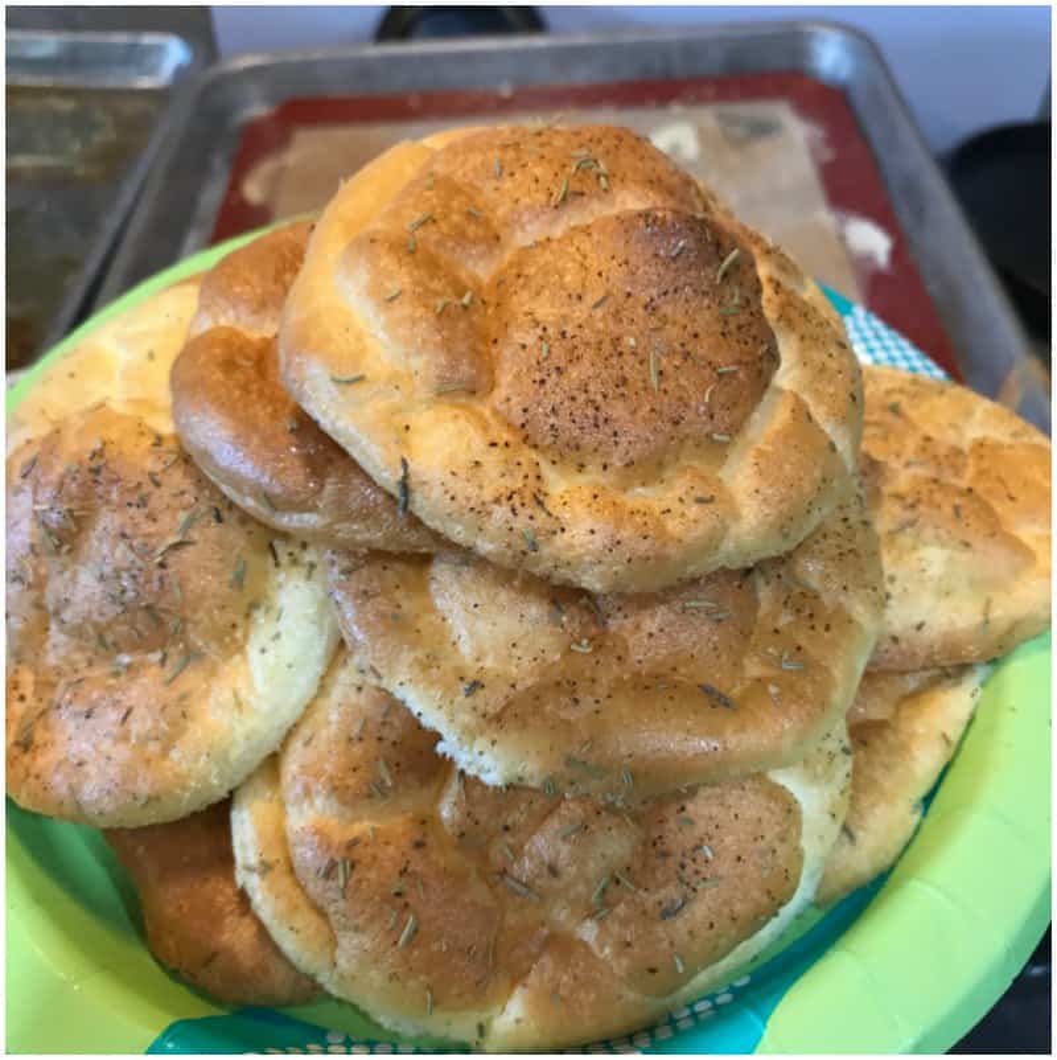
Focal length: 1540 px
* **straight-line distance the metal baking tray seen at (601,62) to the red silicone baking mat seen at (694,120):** 1.9 inches
